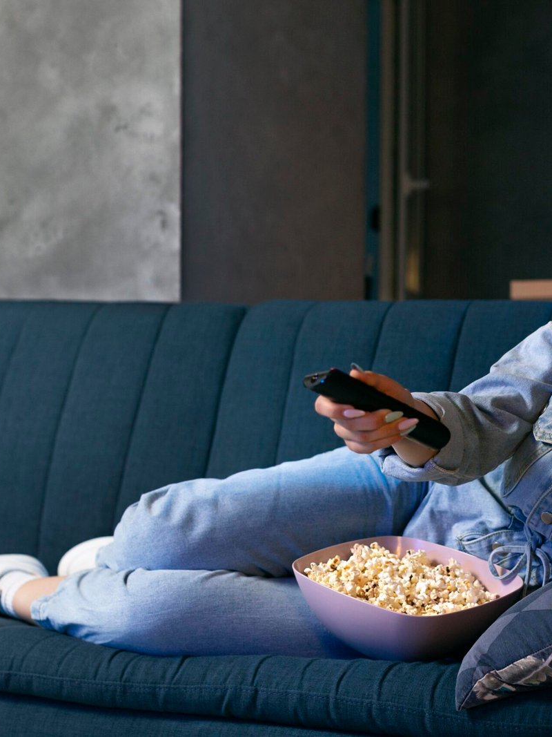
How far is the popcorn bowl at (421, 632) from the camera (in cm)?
137.4
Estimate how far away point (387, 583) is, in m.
1.40
